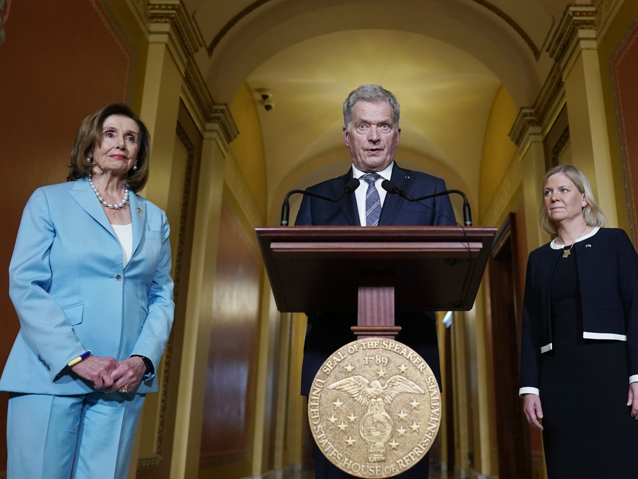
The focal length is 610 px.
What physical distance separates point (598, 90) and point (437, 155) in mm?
5259

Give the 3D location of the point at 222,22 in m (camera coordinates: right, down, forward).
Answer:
(-0.88, -1.98, 5.59)

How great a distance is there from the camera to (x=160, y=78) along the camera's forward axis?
4.37m

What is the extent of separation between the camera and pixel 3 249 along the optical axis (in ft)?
8.63

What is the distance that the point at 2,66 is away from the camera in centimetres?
264

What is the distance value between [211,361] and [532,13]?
434 cm

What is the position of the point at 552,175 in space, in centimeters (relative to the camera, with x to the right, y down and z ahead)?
(96, -26, 248)

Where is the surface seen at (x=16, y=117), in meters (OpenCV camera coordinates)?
(-1.35, -0.54, 2.74)

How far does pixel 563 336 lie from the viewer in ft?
7.04

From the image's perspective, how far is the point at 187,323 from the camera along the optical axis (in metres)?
5.32

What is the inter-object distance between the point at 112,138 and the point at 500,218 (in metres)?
6.47

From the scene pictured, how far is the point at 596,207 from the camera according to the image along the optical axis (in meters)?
2.41

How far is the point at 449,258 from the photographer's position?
4.32ft

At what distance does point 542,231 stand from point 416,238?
14.3ft

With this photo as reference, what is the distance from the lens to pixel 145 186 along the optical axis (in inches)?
163

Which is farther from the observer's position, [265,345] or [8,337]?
[265,345]

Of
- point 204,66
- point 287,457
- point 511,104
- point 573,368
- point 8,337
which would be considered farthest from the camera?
point 287,457

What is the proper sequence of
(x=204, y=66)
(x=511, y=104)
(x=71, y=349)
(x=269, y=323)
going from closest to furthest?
(x=71, y=349), (x=204, y=66), (x=511, y=104), (x=269, y=323)

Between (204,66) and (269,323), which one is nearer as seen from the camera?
(204,66)

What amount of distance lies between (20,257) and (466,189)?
8.42 m

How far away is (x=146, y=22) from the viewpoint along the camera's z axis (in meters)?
4.45

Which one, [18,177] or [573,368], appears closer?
[573,368]

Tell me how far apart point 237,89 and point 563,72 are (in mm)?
3162
